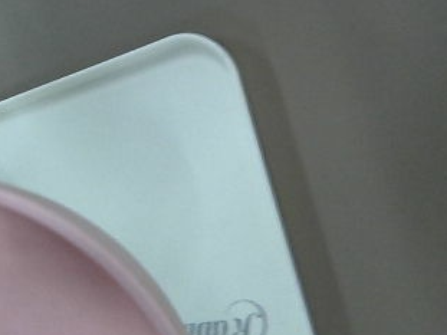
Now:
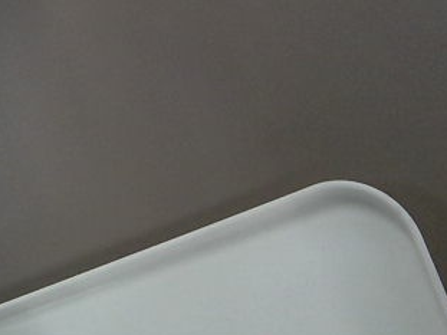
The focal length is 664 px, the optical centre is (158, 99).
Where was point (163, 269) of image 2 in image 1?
[66, 98]
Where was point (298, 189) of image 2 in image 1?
[162, 40]
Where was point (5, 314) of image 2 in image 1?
out of view
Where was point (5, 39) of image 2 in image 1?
out of view
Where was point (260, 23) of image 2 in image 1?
out of view
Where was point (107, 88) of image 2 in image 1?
out of view
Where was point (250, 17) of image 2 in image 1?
out of view
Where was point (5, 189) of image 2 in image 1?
out of view
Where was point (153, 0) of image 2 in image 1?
out of view
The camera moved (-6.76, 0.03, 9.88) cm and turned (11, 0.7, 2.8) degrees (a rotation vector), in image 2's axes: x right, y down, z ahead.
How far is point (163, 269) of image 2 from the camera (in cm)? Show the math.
Same point in image 1: (66, 98)
Lens distortion: small
With the camera's turn undone = (66, 98) rotated by (-11, -0.7, -2.8) degrees = (59, 232)
Parallax in x = 59 − 163 = -104 px
Pixels from centre = 59 − 158 = -99 px
Depth = (focal length × move right − pixels from centre × move ahead) / parallax = (664 × (-6.76) − (-99) × 9.88) / (-104) = (-4488.64 − (-978.12)) / (-104) = -3510.52 / (-104) = 33.8 cm
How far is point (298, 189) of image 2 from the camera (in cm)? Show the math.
Same point in image 1: (162, 40)
Lens distortion: small
With the camera's turn undone = (162, 40) rotated by (-11, -0.7, -2.8) degrees = (154, 168)
Parallax in x = 154 − 298 = -144 px
Pixels from centre = 154 − 158 = -4 px
Depth = (focal length × move right − pixels from centre × move ahead) / parallax = (664 × (-6.76) − (-4) × 9.88) / (-144) = (-4488.64 − (-39.52)) / (-144) = -4449.12 / (-144) = 30.9 cm
